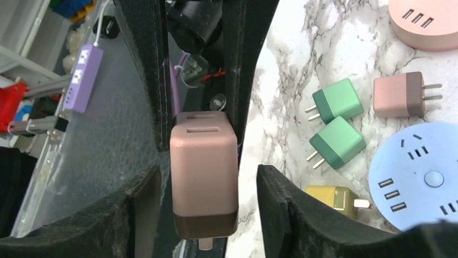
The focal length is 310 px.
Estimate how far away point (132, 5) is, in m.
0.106
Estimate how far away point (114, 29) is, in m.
0.757
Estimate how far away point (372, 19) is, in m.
0.395
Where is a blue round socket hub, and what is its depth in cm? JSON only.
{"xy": [441, 174], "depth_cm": 26.9}
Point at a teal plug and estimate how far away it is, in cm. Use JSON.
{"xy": [337, 142], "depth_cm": 33.6}
